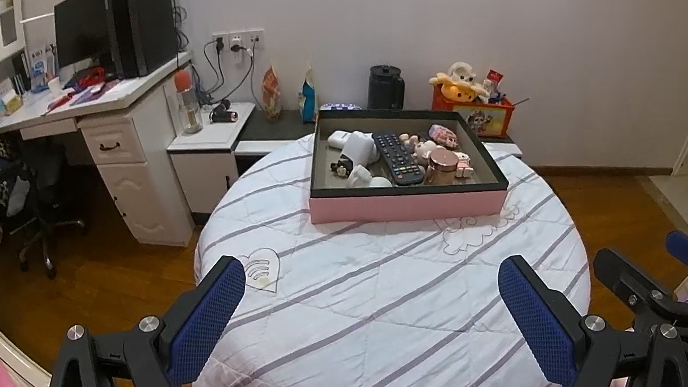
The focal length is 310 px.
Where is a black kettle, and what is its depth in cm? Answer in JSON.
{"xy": [385, 87], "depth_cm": 120.7}
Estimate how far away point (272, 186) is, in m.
0.46
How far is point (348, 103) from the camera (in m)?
1.40
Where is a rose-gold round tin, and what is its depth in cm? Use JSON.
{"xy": [442, 165], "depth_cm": 44.0}
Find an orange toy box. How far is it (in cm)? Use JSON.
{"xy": [476, 112], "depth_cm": 119.9}
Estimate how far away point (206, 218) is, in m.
1.27
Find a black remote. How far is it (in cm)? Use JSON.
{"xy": [397, 159], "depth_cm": 46.7}
